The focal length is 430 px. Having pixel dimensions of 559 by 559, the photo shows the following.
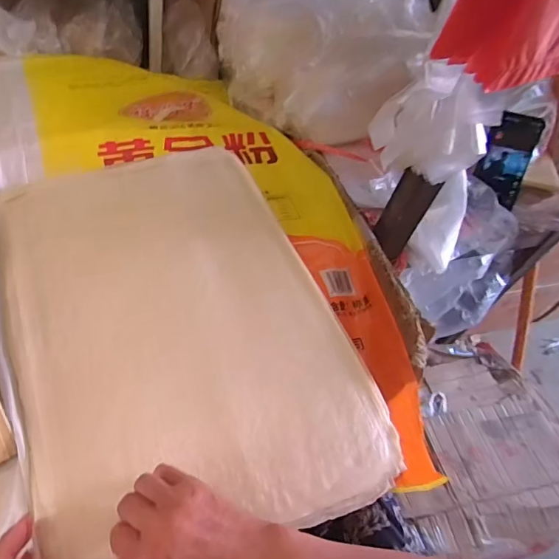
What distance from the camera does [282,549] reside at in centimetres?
29.4

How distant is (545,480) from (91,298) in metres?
0.92

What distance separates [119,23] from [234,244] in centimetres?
60.3

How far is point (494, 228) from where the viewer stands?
715 mm

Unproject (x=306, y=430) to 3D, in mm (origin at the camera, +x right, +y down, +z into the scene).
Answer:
(22, 149, 433)

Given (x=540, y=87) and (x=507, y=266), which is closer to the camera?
(x=540, y=87)

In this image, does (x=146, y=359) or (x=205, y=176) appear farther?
(x=205, y=176)

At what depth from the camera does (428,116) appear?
427 millimetres

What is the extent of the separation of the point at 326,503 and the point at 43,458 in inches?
10.32

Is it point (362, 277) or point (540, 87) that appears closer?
point (362, 277)

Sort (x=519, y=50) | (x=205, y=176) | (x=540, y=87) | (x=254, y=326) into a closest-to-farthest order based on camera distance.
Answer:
(x=519, y=50)
(x=254, y=326)
(x=205, y=176)
(x=540, y=87)

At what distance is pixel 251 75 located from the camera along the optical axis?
79.3 centimetres

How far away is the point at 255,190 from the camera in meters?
0.60

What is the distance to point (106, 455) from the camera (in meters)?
0.37

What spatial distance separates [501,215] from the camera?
2.266 feet

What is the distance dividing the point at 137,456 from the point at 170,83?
694 mm

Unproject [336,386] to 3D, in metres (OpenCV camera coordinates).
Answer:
(0.054, 0.112, 0.464)

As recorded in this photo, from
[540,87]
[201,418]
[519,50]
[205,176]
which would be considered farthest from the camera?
[540,87]

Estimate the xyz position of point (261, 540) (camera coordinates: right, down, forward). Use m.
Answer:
(-0.015, 0.181, 0.297)

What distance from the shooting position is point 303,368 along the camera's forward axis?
1.517ft

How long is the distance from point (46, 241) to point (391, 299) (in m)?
0.42

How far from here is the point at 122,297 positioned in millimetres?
454

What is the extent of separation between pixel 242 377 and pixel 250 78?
58.2 centimetres
